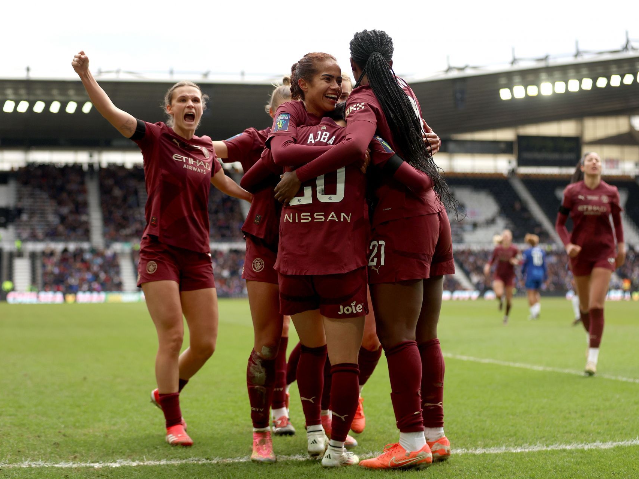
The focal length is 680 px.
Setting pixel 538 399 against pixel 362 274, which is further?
pixel 538 399

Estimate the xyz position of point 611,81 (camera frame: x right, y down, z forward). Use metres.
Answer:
(12.84, -6.95, 29.44)

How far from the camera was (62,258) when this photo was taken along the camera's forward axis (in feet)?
105

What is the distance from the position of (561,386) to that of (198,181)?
3.69m

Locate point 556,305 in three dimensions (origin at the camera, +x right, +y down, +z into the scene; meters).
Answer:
(8.81, 2.43, 24.93)

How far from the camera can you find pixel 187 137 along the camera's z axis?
14.5ft

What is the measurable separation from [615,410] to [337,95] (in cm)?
304

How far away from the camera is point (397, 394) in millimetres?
3285

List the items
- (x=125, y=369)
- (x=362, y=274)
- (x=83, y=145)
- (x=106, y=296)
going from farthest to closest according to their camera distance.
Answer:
(x=83, y=145) > (x=106, y=296) > (x=125, y=369) > (x=362, y=274)

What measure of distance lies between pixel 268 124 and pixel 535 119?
1509cm

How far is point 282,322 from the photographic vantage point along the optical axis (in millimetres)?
3873

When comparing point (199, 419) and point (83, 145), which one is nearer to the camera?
point (199, 419)

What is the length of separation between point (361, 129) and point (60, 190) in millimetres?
36314

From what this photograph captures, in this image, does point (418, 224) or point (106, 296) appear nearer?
point (418, 224)

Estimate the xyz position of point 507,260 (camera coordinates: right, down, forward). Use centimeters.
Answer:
(459, 51, 1645)

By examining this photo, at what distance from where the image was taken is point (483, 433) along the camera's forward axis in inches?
162

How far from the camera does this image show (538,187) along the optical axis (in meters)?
42.5

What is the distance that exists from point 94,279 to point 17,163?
418 inches

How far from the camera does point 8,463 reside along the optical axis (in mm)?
3450

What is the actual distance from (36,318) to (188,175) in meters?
14.8

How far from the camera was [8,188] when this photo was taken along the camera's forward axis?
35970 millimetres

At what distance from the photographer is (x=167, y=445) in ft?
12.9

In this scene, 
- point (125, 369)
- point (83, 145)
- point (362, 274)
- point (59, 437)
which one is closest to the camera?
point (362, 274)
